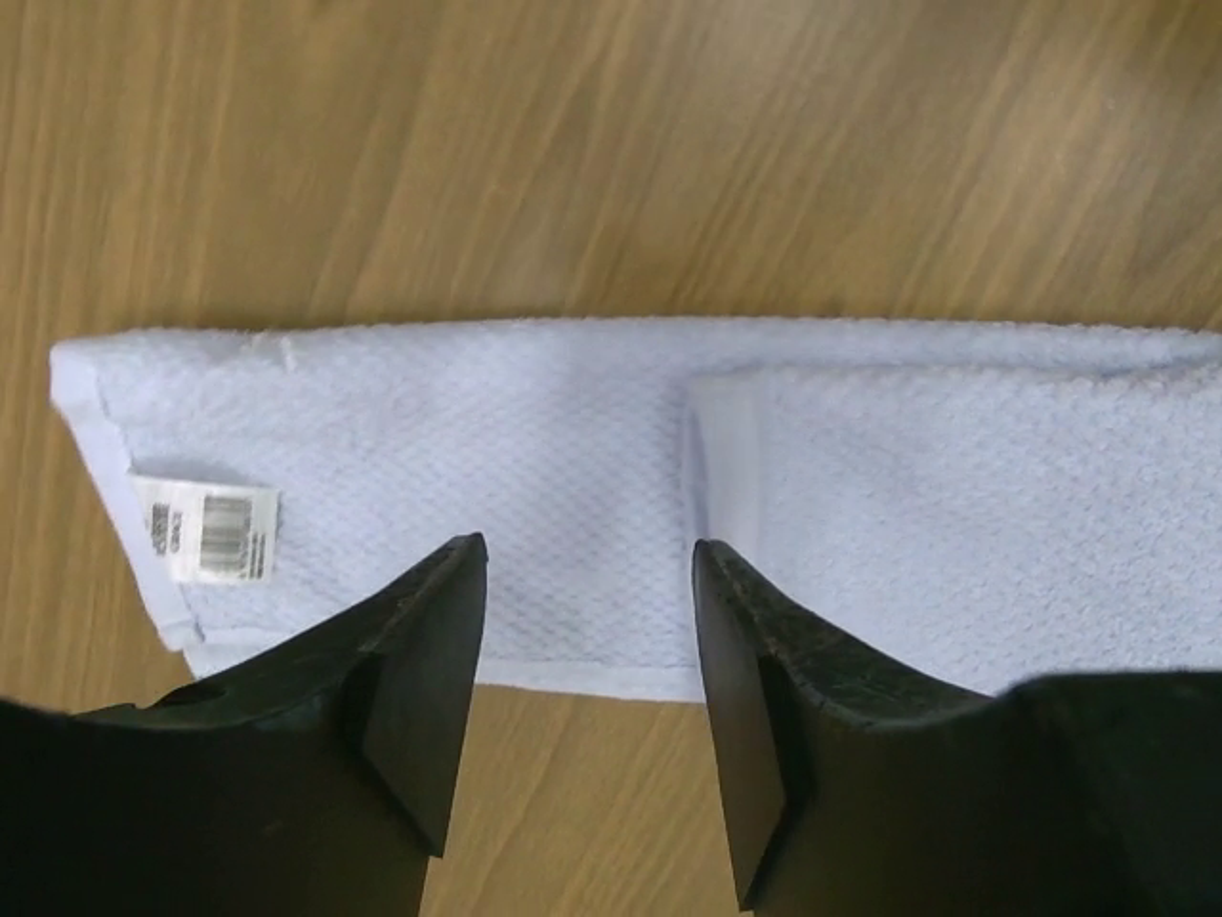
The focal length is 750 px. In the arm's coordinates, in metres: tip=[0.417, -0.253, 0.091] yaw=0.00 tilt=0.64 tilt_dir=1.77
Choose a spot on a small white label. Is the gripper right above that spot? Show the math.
Small white label: pixel (214, 530)
Spot straight below the gripper: (631, 462)
Gap right in the picture ≈ -0.127 m
Gap up in the picture ≈ -0.022 m
Picture right, in the arm's axes = (cos(yaw), sin(yaw)) = (cos(0.00), sin(0.00)) = (1.000, 0.000)
Picture up, in the arm's axes = (-sin(yaw), cos(yaw)) = (0.000, 1.000)
Move = gap right × picture right + gap up × picture up = -0.127 × (1.000, 0.000) + (-0.022) × (0.000, 1.000) = (-0.127, -0.022) m
Target = tip + move = (0.417, -0.253) + (-0.127, -0.022) = (0.290, -0.275) m
Length of the move = √((-0.127)² + (-0.022)²) = 0.129 m
Lined up (within 0.02 m)? 0.129 ≥ 0.02, so no
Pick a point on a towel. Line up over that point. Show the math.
Towel: pixel (554, 438)
Spot straight below the gripper: (631, 462)
Gap right in the picture ≈ -0.022 m
Gap up in the picture ≈ 0.007 m
Picture right, in the arm's axes = (cos(yaw), sin(yaw)) = (cos(0.00), sin(0.00)) = (1.000, 0.000)
Picture up, in the arm's axes = (-sin(yaw), cos(yaw)) = (0.000, 1.000)
Move = gap right × picture right + gap up × picture up = -0.022 × (1.000, 0.000) + 0.007 × (0.000, 1.000) = (-0.022, 0.007) m
Target = tip + move = (0.417, -0.253) + (-0.022, 0.007) = (0.395, -0.246) m
Length of the move = √((-0.022)² + 0.007²) = 0.023 m
Lined up before the move (within 0.02 m)? 0.023 ≥ 0.02, so no
